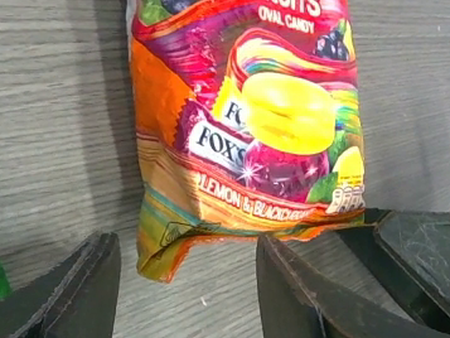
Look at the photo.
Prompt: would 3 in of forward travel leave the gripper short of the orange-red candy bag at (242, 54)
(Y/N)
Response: N

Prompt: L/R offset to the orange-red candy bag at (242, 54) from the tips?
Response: right: 19 mm

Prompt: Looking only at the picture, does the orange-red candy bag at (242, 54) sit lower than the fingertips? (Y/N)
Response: N

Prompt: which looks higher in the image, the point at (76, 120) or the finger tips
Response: the point at (76, 120)

